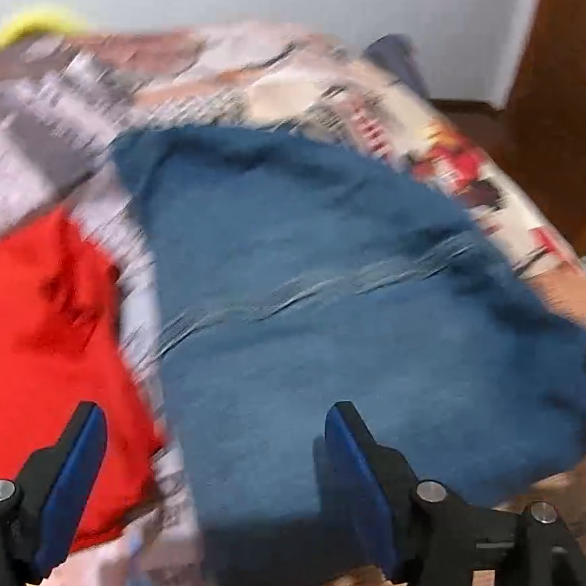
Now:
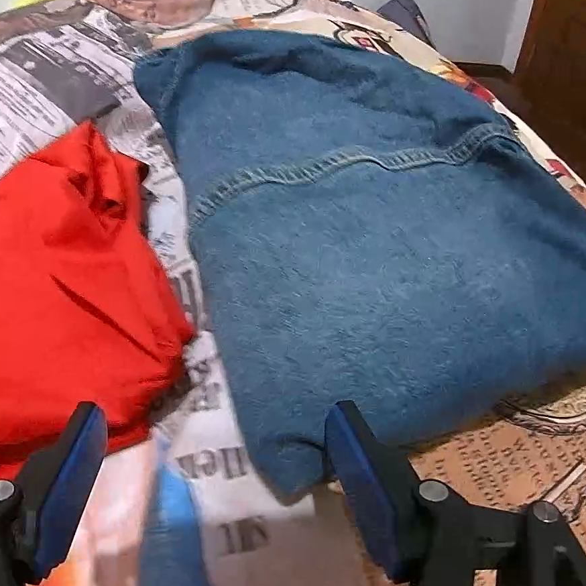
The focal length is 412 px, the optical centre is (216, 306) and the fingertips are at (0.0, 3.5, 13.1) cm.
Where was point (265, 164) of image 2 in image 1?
[231, 290]
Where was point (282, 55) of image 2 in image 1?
[259, 152]
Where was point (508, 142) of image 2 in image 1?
[476, 258]
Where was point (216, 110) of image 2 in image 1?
[186, 214]
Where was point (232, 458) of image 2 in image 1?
[196, 574]
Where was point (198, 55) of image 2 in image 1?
[170, 145]
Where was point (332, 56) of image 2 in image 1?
[306, 155]
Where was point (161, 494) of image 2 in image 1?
out of view
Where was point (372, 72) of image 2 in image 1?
[346, 174]
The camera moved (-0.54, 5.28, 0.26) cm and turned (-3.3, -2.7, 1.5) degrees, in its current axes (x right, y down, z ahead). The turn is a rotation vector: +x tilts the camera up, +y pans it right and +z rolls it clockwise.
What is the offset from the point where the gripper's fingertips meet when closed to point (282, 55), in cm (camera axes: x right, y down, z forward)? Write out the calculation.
In image 1: (259, 152)
Lens distortion: too large to triangulate
Depth by eye: about 23.0 cm
Right of the camera: about 4.3 cm
Down from the camera: about -16.3 cm
From the fingertips = (right, down, depth) - fingertips = (4.3, -16.3, 23.0) - (0.0, 3.5, 13.1) = (4.3, -19.8, 9.9) cm
Is that point where the fingertips would close? no
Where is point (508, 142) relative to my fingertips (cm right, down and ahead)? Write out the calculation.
In image 1: (476, 258)
Lens distortion: too large to triangulate
Depth by eye: about 18.0 cm
Right of the camera: about 16.9 cm
Down from the camera: about -9.5 cm
From the fingertips = (right, down, depth) - fingertips = (16.9, -9.5, 18.0) - (0.0, 3.5, 13.1) = (16.9, -13.0, 4.9) cm
Is that point where the fingertips would close? no
